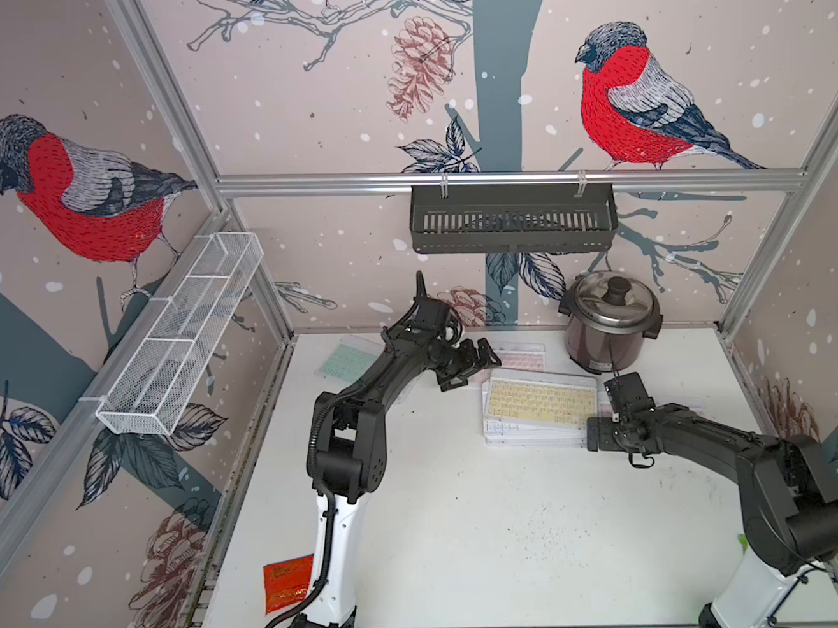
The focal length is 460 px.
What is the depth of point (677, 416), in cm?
68.9
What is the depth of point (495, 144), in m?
0.92
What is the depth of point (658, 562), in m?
0.86
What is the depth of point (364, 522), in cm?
66.7
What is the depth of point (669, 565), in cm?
84.1
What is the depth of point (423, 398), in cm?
110.5
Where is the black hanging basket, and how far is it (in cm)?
(445, 218), 95.5 cm
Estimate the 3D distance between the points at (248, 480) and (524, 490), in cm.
57.7
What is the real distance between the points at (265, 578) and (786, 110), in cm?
128.6
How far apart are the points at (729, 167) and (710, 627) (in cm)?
85.1
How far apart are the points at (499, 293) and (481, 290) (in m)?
0.05
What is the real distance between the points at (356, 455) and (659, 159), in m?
0.82
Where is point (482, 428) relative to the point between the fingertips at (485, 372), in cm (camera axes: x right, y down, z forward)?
-0.7, 12.2, -1.2
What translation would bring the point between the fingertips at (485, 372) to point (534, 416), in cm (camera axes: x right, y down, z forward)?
10.7, 9.8, -0.5
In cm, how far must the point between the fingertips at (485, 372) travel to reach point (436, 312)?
21.7
